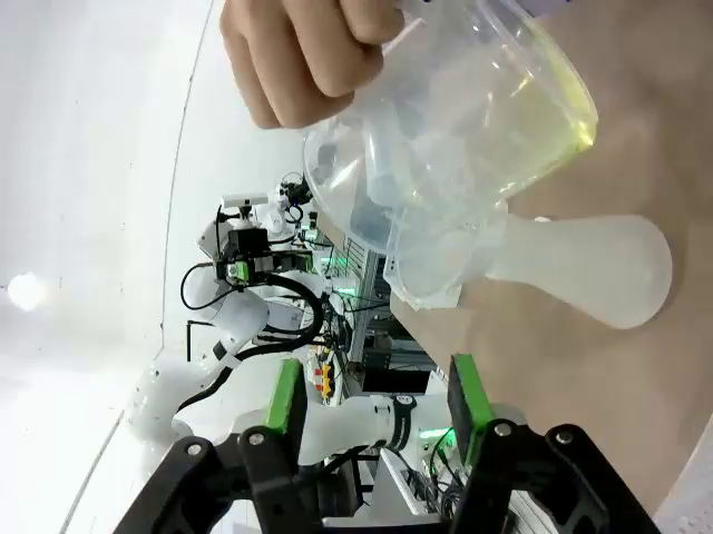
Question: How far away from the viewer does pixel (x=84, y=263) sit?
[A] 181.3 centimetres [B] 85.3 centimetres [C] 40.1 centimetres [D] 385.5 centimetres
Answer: [D] 385.5 centimetres

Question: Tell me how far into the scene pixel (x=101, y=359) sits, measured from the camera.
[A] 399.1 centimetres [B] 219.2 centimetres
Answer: [A] 399.1 centimetres

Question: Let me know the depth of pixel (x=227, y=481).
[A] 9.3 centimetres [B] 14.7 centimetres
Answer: [A] 9.3 centimetres

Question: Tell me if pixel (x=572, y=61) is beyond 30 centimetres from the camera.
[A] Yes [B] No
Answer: [A] Yes

